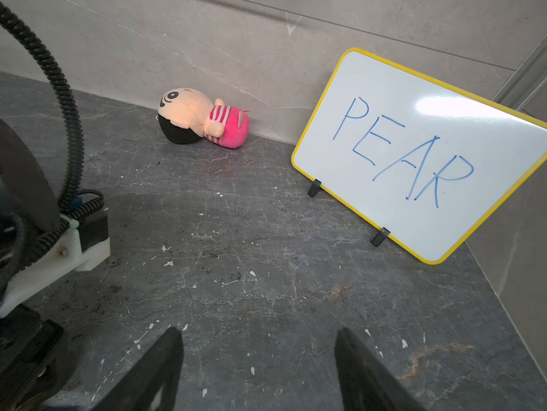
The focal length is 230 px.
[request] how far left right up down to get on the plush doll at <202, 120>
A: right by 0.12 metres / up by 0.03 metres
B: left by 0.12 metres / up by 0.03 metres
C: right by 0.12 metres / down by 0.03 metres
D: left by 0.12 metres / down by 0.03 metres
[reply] B
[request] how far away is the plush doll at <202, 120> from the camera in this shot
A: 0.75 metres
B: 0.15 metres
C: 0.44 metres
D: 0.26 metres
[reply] C
